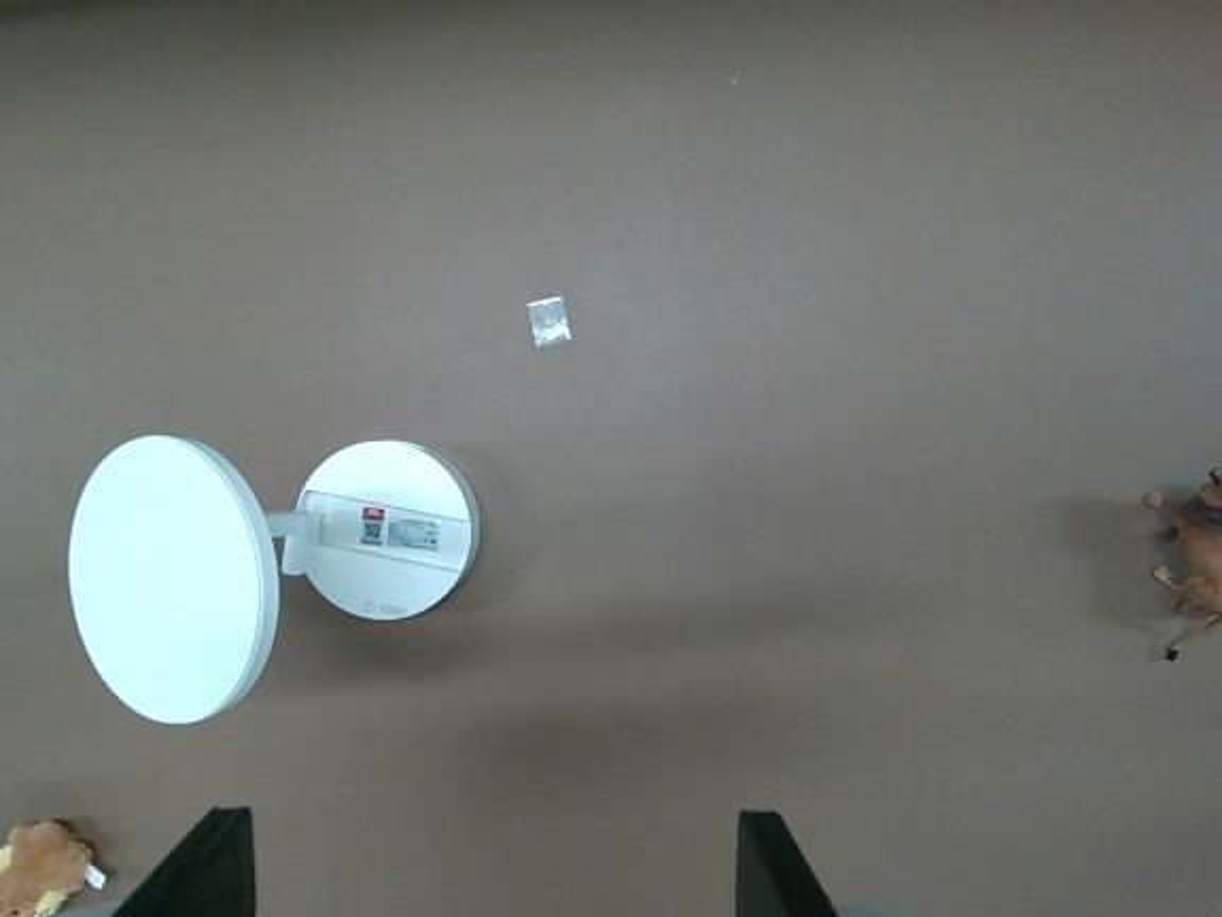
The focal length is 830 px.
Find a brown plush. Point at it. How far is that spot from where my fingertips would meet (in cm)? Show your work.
Where the fingertips would meet: at (498, 829), depth ≈ 16.4 cm
Brown plush: at (26, 879), depth ≈ 57.7 cm
Forward = object depth - fingertip depth = 57.7 - 16.4 = 41.3 cm
Right of the fingertips ≈ -36.1 cm
Down from the fingertips ≈ 19.4 cm
Straight-line distance = √(forward² + right² + down²) = √(41.3² + (-36.1)² + 19.4²) = 58.2 cm
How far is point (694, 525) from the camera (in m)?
0.554
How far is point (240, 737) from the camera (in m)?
0.591
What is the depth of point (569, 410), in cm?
55.2
